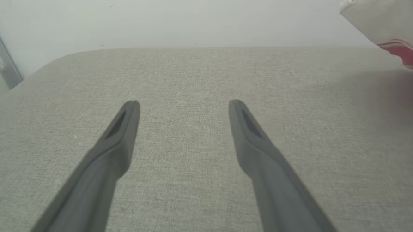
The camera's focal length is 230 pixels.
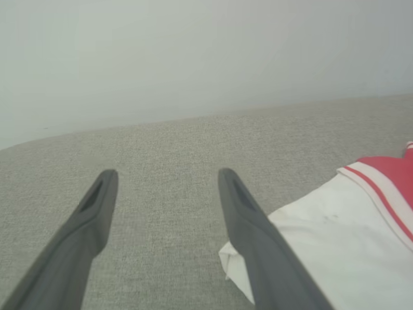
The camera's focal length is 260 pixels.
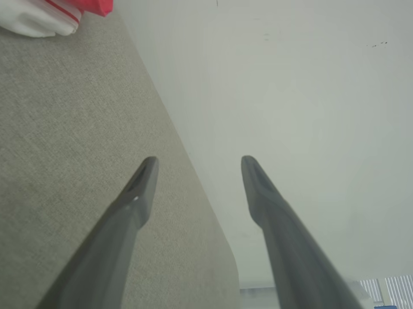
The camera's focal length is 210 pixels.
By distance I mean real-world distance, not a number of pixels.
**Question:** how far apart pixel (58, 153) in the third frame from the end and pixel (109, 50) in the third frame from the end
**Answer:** They're about 27.6 cm apart.

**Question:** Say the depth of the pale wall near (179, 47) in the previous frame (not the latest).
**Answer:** I'd estimate 43.3 cm.

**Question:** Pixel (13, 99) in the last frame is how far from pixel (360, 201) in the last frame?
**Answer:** Somewhere around 98.0 cm.

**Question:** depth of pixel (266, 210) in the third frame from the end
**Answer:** Around 6.9 cm.

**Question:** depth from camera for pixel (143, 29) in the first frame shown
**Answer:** 57.3 cm or so.

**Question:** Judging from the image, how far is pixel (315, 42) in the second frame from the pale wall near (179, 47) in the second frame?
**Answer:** The distance is about 22.9 cm.

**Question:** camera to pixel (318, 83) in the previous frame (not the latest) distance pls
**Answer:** 49.0 cm or so.

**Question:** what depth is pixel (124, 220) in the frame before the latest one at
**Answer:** The camera is 19.2 cm from pixel (124, 220) in the frame before the latest one.

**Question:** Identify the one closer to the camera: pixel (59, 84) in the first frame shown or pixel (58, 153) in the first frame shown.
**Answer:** Pixel (58, 153) in the first frame shown.

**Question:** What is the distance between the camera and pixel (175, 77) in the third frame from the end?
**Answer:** I'd estimate 32.8 cm.

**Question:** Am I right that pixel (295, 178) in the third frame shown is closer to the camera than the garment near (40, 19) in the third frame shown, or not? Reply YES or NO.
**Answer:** NO

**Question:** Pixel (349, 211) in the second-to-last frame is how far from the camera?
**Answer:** The depth is 18.0 cm.

